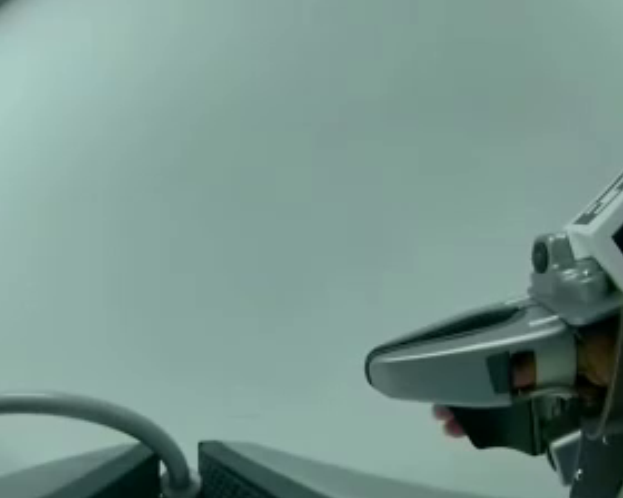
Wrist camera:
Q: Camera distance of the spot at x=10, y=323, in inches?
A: 18.7
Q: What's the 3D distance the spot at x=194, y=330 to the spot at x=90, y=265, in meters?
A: 0.229
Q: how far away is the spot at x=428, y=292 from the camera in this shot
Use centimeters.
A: 47.6
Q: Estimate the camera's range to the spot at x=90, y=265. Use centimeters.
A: 49.1
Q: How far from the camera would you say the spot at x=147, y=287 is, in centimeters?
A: 48.3
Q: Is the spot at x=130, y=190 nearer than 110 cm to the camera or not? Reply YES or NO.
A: YES
